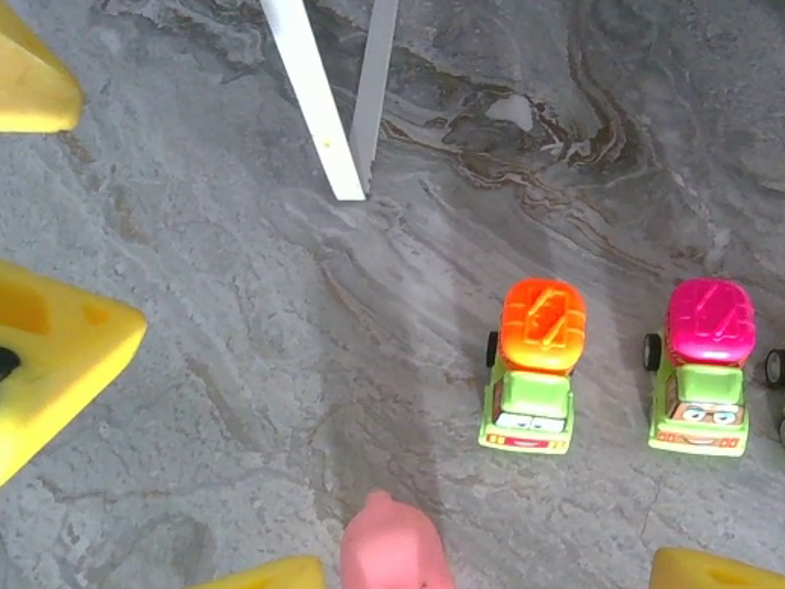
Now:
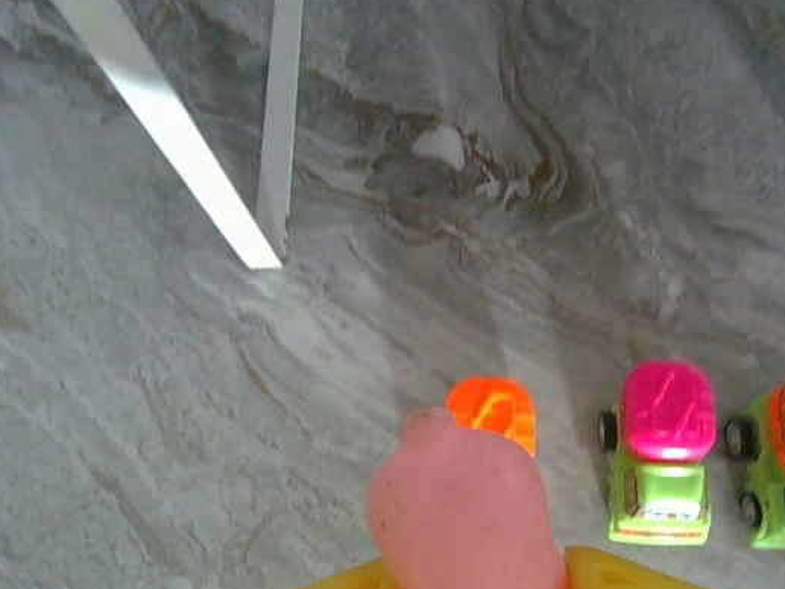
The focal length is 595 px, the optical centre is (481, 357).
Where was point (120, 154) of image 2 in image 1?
[235, 108]
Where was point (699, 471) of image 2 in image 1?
[737, 372]
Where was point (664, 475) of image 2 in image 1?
[704, 373]
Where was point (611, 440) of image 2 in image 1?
[654, 360]
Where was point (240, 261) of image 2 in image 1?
[329, 195]
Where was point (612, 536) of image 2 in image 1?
[652, 443]
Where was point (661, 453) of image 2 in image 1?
[701, 353]
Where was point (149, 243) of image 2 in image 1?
[252, 178]
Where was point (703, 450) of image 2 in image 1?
[742, 353]
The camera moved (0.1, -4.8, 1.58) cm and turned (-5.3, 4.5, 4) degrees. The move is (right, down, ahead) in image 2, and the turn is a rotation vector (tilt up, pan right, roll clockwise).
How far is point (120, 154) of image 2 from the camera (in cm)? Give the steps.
Same point in image 1: (235, 108)
Lens distortion: small
Without the rotation = (235, 108) rotated by (5.3, -4.5, -4) degrees = (145, 51)
Parallax in y = 51 − 154 = -103 px
Pixels from centre = 51 − 357 = -306 px
Depth = (focal length × move down − pixels from centre × move ahead) / parallax = (595 × (-4.8) − (-306) × 1.58) / (-103) = (-2856 − (-483.48)) / (-103) = -2372.52 / (-103) = 23.0 cm
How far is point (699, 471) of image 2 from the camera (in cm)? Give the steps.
Same point in image 1: (737, 372)
Lens distortion: small
Without the rotation = (737, 372) rotated by (5.3, -4.5, -4) degrees = (683, 301)
Parallax in y = 301 − 471 = -170 px
Pixels from centre = 301 − 357 = -56 px
Depth = (focal length × move down − pixels from centre × move ahead) / parallax = (595 × (-4.8) − (-56) × 1.58) / (-170) = (-2856 − (-88.48)) / (-170) = -2767.52 / (-170) = 16.3 cm
